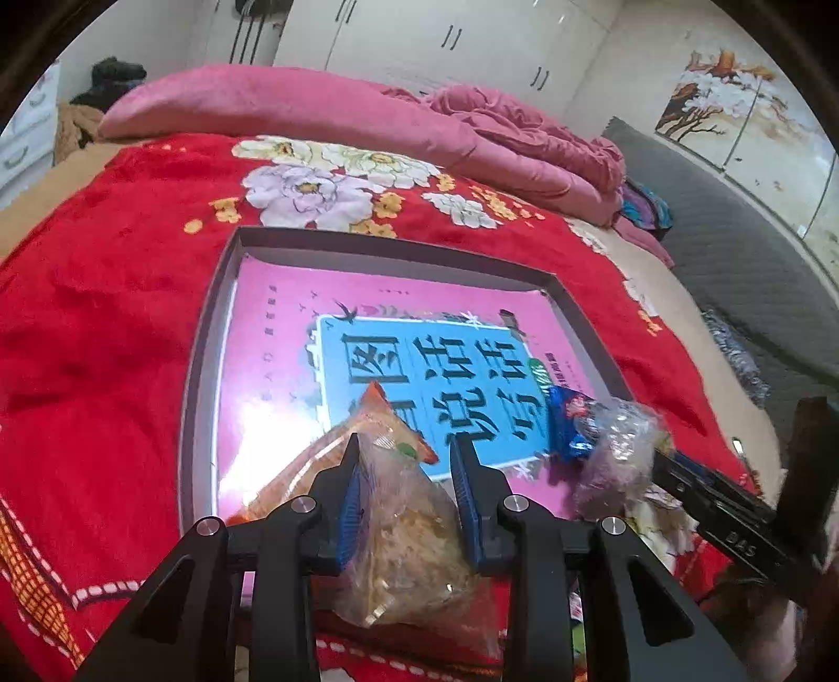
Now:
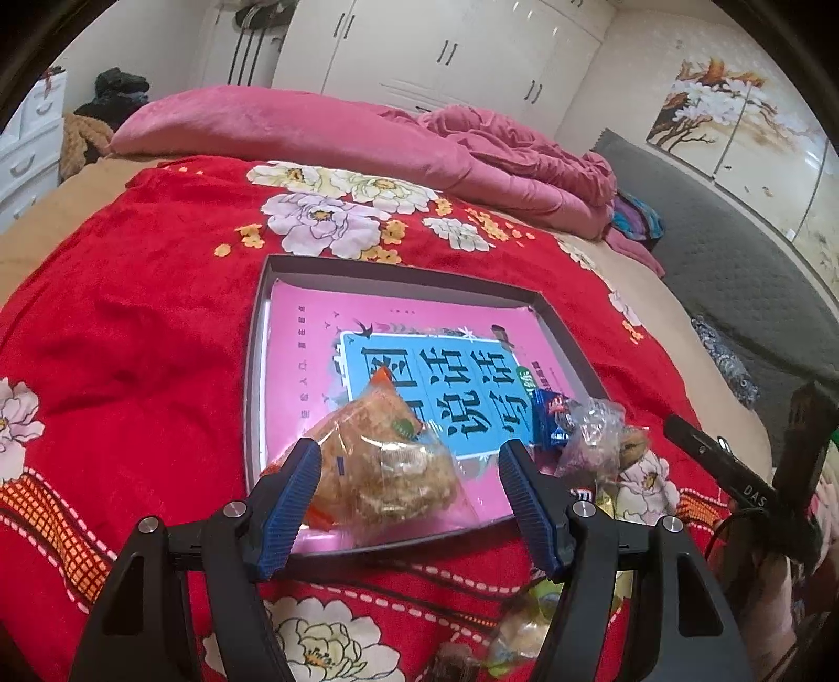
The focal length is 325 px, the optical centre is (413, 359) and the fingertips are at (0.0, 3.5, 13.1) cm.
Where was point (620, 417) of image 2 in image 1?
[652, 424]
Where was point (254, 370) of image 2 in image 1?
[207, 361]
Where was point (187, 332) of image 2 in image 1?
[140, 318]
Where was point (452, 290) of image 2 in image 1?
[454, 269]
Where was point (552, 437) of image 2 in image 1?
[572, 446]
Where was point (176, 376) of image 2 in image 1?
[126, 370]
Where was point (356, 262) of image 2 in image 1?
[340, 234]
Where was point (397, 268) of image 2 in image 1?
[389, 241]
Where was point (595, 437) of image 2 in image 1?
[627, 449]
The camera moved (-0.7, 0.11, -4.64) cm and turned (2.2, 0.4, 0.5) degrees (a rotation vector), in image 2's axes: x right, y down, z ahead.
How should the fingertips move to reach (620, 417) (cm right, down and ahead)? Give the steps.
Match in image 1: (652, 424)
Lens distortion: too large to triangulate
Depth: about 20.3 cm
Right of the camera: about 15.4 cm
Down from the camera: about 4.3 cm
Offset = (right, down, depth) - fingertips = (15.4, 4.3, 20.3) - (0.0, 3.5, 13.1) = (15.4, 0.8, 7.2) cm
Is that point where the fingertips would close? no
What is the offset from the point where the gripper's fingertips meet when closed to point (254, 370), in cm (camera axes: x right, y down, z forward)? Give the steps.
Match in image 1: (207, 361)
Lens distortion: too large to triangulate
Depth: about 19.1 cm
Right of the camera: about -10.2 cm
Down from the camera: about 0.7 cm
Offset = (right, down, depth) - fingertips = (-10.2, 0.7, 19.1) - (0.0, 3.5, 13.1) = (-10.2, -2.8, 6.0) cm
Is that point where the fingertips would close? no
